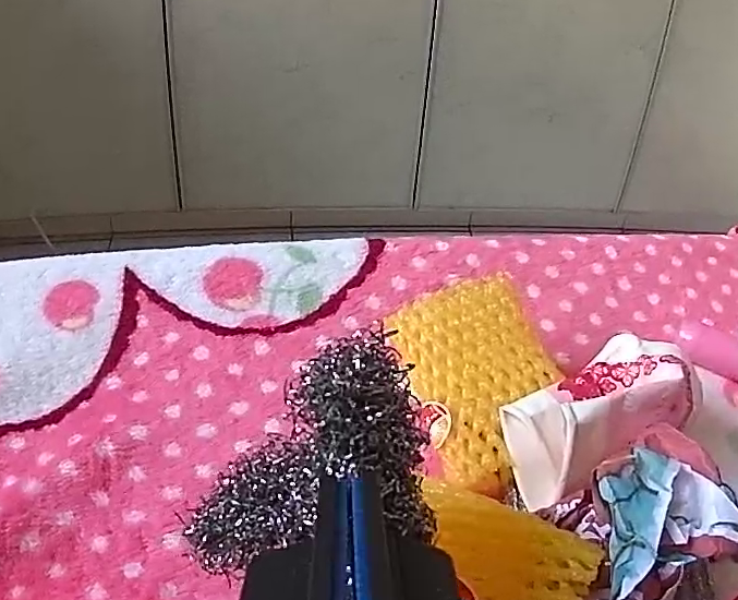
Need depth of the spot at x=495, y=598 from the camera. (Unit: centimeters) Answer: 17.2 cm
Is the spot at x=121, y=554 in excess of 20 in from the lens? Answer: no
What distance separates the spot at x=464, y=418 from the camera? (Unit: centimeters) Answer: 24.4 cm
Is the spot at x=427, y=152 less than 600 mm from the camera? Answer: no
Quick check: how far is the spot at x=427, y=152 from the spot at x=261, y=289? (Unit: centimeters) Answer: 82.3 cm
